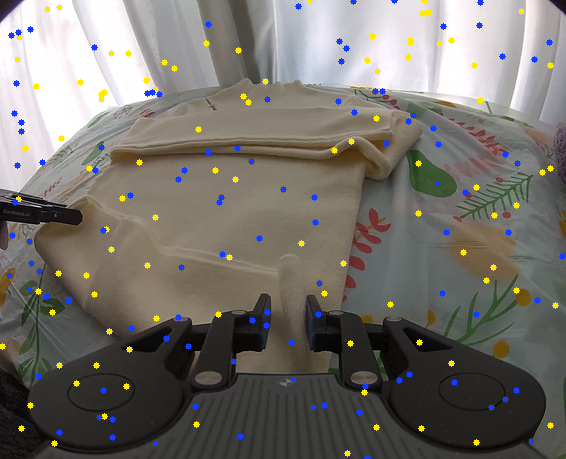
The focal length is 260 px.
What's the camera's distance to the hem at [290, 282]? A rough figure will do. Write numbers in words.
fifteen centimetres
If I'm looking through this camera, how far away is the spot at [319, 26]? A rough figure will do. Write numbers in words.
thirty-nine centimetres
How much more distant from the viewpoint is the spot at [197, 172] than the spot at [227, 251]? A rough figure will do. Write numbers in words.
eight centimetres
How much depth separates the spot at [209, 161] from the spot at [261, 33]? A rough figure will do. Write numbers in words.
twelve centimetres
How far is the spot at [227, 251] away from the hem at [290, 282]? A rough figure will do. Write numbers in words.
eight centimetres
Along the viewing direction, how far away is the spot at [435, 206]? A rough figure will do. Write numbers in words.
twenty-two centimetres
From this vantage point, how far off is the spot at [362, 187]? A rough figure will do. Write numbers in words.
twenty-five centimetres
